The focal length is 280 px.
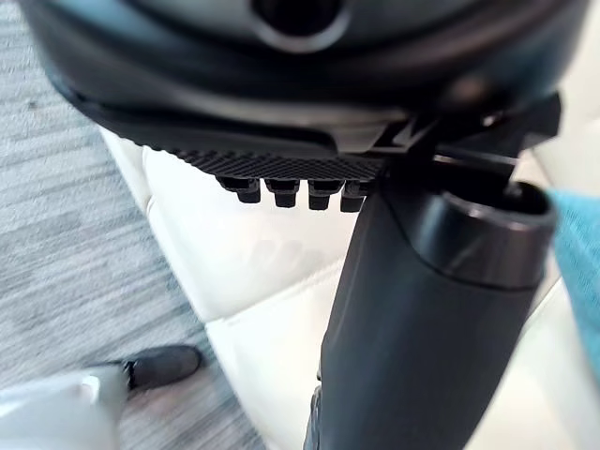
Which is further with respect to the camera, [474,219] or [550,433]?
[550,433]

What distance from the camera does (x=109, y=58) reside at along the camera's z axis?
1.56 inches

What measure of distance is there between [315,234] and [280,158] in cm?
18.3

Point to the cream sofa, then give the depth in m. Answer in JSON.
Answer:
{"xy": [254, 281], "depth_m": 0.241}

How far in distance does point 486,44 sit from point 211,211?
0.229 meters

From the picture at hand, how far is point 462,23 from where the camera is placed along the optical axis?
1.37 inches

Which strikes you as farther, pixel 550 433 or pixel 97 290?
pixel 97 290

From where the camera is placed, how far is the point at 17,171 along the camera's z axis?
0.506 metres

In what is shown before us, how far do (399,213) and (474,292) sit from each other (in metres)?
0.017

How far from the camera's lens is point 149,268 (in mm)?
555

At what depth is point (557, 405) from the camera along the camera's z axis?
0.240 meters

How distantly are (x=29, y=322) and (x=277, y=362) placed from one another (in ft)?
1.682

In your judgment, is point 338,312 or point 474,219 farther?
point 338,312

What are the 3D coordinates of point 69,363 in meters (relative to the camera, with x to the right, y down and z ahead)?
(-0.422, 0.214, 0.486)

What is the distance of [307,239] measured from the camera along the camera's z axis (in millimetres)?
243

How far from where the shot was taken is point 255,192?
12.1cm

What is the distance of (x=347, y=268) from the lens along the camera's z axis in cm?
6.8

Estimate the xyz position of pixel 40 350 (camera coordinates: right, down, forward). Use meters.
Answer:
(-0.466, 0.188, 0.475)

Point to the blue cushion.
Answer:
[581,271]
